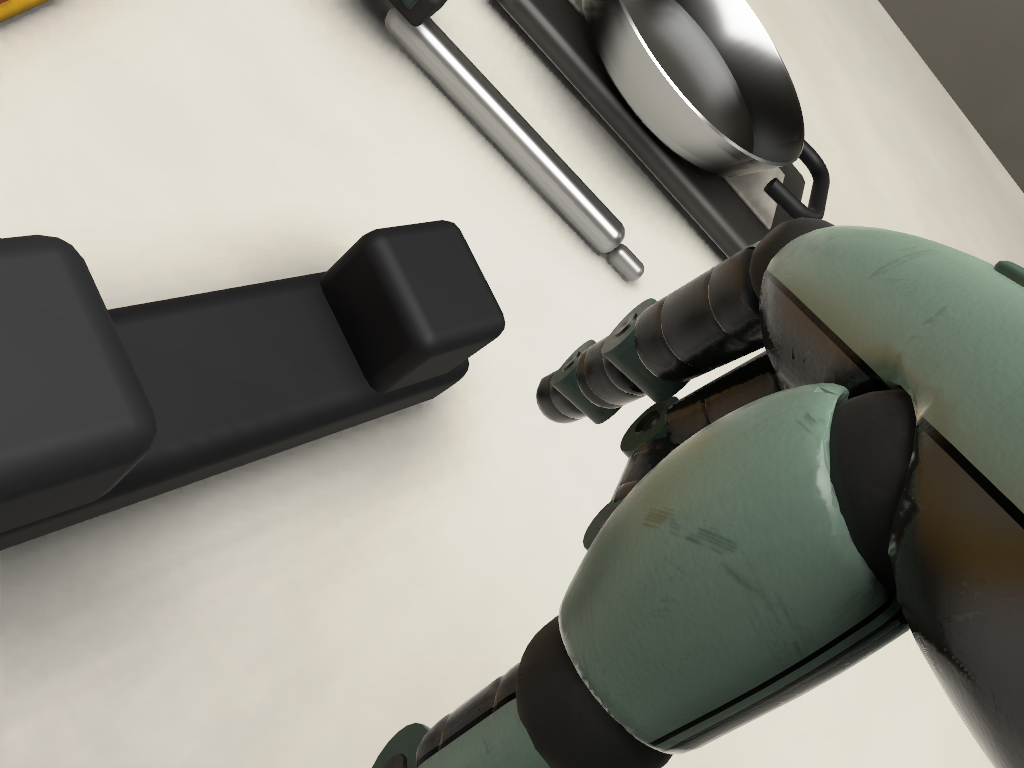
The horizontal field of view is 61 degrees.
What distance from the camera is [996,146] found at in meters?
1.949

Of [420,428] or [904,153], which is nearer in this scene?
[420,428]

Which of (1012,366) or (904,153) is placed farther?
(904,153)

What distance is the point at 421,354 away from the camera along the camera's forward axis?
0.251 metres

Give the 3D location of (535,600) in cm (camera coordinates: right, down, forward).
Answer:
(0.8, 7.7, 31.4)

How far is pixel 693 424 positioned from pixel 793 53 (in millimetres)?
704

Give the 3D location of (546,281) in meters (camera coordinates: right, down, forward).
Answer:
(0.016, -0.046, 0.395)

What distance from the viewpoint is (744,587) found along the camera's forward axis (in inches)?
2.99

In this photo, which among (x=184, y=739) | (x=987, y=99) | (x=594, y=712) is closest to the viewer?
(x=594, y=712)

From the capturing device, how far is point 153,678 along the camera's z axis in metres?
0.222

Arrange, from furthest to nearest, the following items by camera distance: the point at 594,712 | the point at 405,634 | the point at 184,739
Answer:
the point at 405,634 > the point at 184,739 > the point at 594,712

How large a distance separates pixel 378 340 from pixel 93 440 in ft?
0.337

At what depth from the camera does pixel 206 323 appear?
9.39 inches

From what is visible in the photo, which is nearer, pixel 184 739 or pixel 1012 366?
pixel 1012 366

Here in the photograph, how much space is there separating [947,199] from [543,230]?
635 mm

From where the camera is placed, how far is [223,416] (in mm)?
230

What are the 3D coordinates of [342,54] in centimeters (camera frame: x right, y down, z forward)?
(-7.1, -13.8, 36.8)

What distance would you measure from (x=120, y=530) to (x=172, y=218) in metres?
0.104

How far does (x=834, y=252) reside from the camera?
9.9 cm

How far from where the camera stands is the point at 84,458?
0.166 m

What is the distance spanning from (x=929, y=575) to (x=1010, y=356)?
1.9 centimetres

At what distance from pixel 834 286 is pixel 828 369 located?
0.011 meters

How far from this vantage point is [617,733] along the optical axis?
0.087 metres
